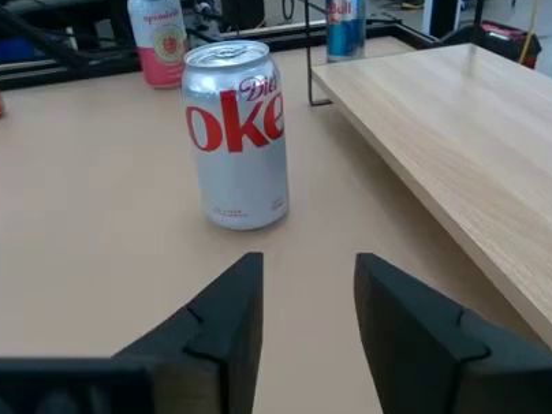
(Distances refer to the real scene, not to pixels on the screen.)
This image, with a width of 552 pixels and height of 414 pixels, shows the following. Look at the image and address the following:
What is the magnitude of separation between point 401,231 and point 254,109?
13.7cm

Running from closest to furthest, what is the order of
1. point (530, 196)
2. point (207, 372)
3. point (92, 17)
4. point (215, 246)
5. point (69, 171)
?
1. point (207, 372)
2. point (530, 196)
3. point (215, 246)
4. point (69, 171)
5. point (92, 17)

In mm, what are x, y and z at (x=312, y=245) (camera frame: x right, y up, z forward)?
(25, -27, 312)

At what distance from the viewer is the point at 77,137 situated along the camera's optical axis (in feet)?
1.631

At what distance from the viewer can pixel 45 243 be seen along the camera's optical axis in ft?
1.101

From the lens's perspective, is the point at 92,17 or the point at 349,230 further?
the point at 92,17

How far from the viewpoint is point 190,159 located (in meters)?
0.435

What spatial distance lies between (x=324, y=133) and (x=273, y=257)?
201 mm

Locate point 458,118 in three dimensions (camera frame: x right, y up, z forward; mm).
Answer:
(143, 70, 346)

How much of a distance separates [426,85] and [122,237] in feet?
0.994

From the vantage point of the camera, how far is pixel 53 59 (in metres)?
0.673

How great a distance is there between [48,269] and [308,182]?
0.701 feet

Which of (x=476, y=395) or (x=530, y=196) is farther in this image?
(x=530, y=196)

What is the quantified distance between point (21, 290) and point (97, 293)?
5.6cm

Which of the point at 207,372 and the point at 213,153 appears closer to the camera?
the point at 207,372

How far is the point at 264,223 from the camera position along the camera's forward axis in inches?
12.86

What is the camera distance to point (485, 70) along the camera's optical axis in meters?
0.436

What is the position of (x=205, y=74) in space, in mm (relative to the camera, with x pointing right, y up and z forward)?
(-44, 82, 271)

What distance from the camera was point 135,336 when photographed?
0.258m

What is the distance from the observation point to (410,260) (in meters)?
0.295

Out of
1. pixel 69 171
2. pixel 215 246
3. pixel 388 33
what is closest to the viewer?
pixel 215 246

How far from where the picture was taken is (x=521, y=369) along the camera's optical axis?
0.170 feet

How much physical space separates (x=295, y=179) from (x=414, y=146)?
4.44 inches
